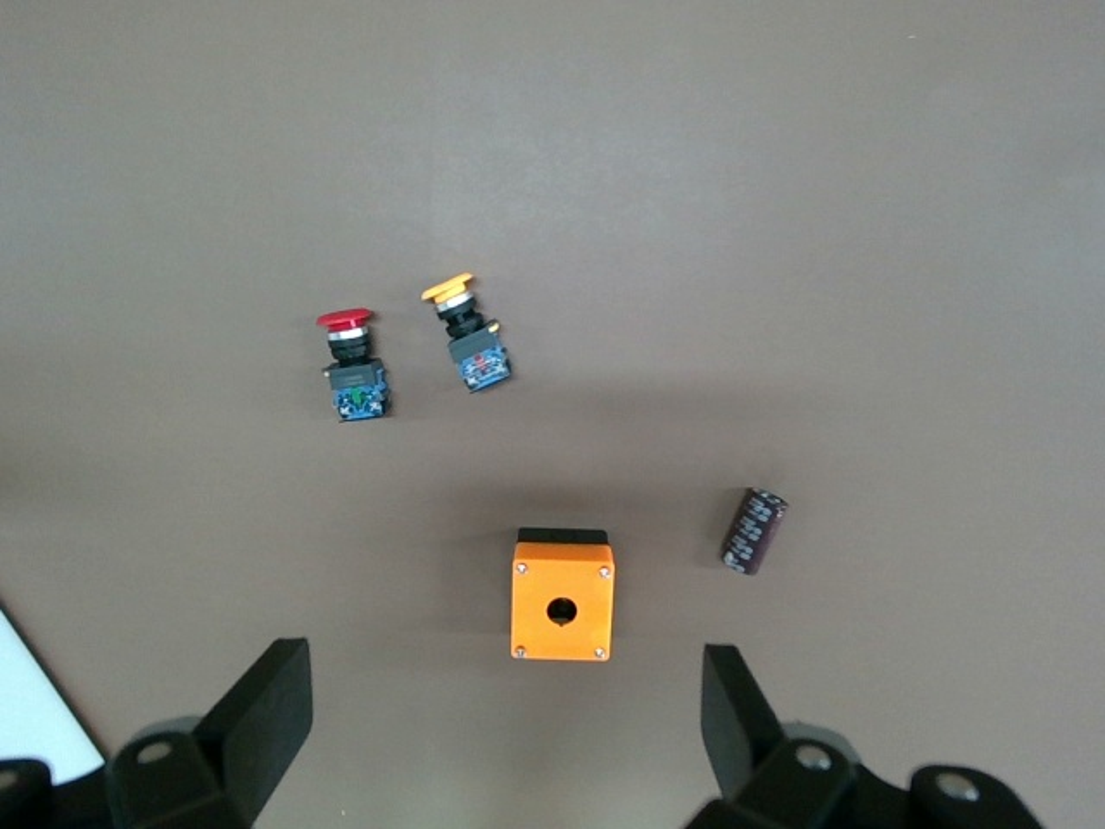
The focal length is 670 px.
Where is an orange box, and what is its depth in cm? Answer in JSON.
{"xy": [561, 603], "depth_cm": 49.4}
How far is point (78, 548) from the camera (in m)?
0.54
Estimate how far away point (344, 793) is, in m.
0.58
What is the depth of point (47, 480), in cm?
52.3
